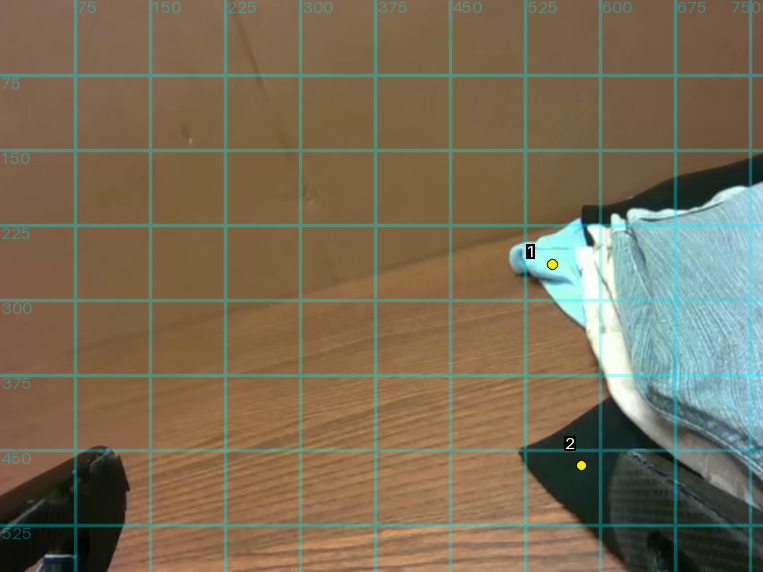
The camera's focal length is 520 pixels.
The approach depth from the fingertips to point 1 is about 38cm.
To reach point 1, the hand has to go right.
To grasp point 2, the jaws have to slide right.
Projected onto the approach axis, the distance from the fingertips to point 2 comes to 16cm.
